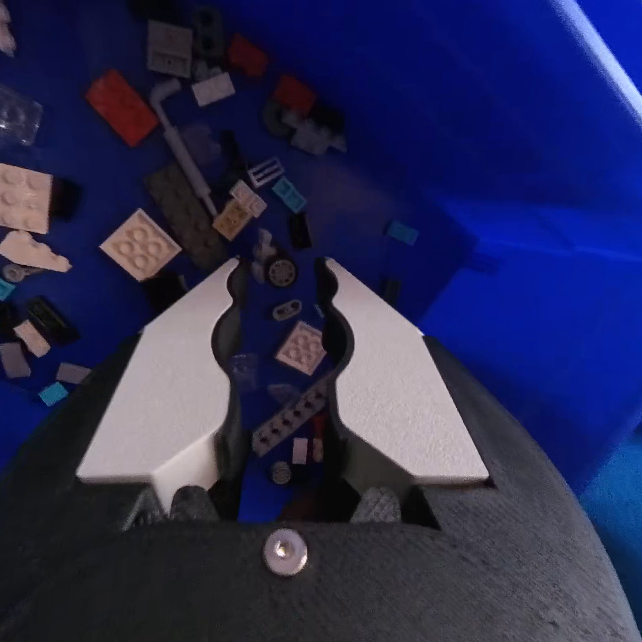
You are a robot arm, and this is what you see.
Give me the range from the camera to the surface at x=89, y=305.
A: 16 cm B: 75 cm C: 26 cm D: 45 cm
A
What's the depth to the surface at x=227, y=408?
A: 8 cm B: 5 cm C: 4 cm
A
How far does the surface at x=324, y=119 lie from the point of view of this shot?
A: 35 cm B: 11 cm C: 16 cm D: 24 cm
C
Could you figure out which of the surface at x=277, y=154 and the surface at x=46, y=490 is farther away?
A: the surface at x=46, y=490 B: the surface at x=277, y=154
B
